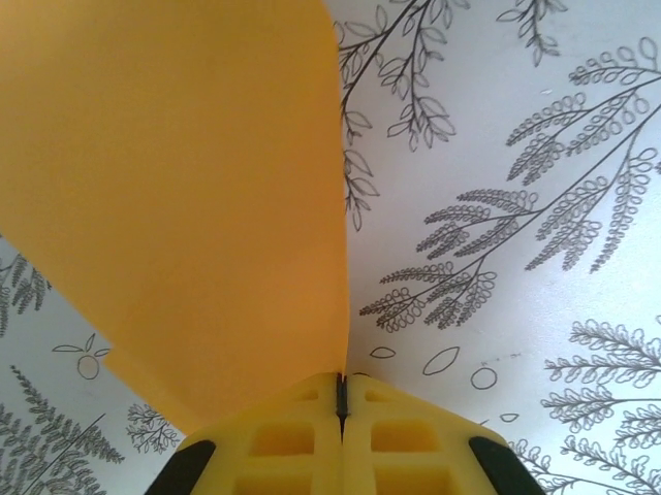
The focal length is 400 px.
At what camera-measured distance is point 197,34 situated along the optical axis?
101mm

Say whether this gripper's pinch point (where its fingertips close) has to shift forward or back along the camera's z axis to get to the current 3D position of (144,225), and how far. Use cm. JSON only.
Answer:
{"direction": "forward", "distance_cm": 1.9}

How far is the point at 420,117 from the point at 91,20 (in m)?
0.09

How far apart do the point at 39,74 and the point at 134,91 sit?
0.03 meters

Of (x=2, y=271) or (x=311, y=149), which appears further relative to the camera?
(x=2, y=271)

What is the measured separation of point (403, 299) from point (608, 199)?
52 mm

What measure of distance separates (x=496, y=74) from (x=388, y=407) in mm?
76

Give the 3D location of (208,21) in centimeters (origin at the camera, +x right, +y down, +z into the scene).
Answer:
(-3.2, -5.7, 10.0)

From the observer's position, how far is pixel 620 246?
0.296ft

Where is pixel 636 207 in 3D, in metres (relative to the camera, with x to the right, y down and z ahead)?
(0.067, -0.009, 0.088)

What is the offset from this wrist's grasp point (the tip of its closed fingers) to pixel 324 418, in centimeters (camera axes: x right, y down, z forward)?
(-0.3, -0.4, -2.3)

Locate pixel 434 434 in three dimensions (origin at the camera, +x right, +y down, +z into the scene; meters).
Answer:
(0.017, 0.031, 0.067)

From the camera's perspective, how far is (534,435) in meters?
0.10

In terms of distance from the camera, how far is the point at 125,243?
0.377ft

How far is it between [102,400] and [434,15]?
0.15 m

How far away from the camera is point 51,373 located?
5.18 inches

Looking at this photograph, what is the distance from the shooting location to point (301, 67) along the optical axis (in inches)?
3.84

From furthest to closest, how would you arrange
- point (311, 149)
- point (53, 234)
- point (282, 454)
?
1. point (53, 234)
2. point (311, 149)
3. point (282, 454)

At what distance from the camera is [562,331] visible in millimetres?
96

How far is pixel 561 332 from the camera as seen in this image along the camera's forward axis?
0.314 ft

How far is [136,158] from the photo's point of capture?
0.11 metres

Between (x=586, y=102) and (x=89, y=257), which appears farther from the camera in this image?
(x=89, y=257)

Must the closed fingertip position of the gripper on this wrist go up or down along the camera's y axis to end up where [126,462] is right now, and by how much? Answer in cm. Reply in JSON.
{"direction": "down", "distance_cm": 3.6}

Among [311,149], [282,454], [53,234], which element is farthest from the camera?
[53,234]

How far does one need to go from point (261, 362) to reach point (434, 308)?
4.9cm

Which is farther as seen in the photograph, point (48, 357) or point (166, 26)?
point (48, 357)

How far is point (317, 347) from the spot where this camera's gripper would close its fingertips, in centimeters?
1.7
